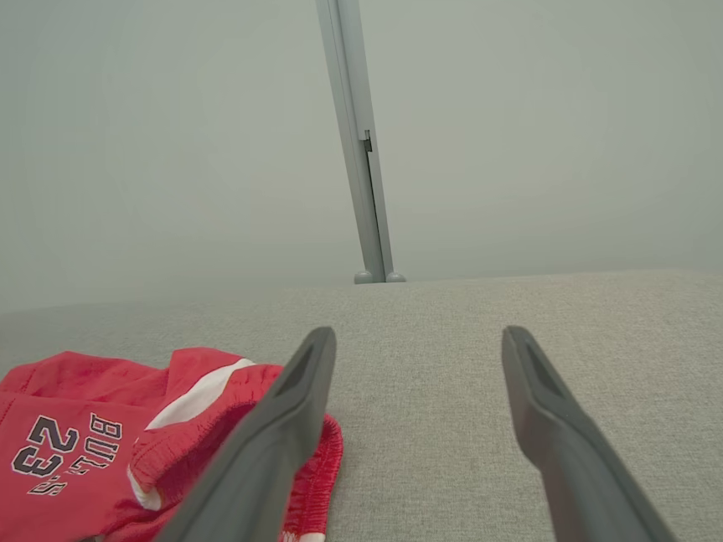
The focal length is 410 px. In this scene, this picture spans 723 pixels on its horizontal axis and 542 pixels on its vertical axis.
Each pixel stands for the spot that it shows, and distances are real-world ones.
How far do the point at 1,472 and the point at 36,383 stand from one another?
6.5 cm

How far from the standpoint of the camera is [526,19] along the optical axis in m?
0.59

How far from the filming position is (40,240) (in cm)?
96.3

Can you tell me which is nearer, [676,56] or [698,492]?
[698,492]

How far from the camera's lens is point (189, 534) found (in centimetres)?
5.7

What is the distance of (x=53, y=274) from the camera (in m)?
1.00

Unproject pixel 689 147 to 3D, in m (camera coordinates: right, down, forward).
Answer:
(0.514, -0.198, 0.603)

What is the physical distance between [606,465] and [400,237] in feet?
2.38

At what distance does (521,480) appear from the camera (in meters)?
0.23

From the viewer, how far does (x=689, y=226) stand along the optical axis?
2.142 feet

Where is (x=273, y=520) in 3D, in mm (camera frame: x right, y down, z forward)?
(-15, 41, 67)

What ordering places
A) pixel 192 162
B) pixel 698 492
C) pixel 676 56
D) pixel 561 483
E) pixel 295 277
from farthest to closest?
pixel 295 277 > pixel 192 162 > pixel 676 56 > pixel 698 492 > pixel 561 483

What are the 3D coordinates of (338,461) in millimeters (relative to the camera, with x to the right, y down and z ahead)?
(-14, 113, 242)

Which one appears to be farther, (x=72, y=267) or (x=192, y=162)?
(x=72, y=267)

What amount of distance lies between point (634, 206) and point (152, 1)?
844 millimetres

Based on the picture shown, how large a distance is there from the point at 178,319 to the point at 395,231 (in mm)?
414

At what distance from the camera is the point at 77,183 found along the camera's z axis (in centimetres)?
88.0

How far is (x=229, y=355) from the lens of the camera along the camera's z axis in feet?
1.04

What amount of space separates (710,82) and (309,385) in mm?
767

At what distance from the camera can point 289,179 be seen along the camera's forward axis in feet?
2.59

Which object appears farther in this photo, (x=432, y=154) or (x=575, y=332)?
(x=432, y=154)

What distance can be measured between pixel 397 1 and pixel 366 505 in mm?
653

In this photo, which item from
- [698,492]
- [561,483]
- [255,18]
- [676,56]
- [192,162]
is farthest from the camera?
[192,162]
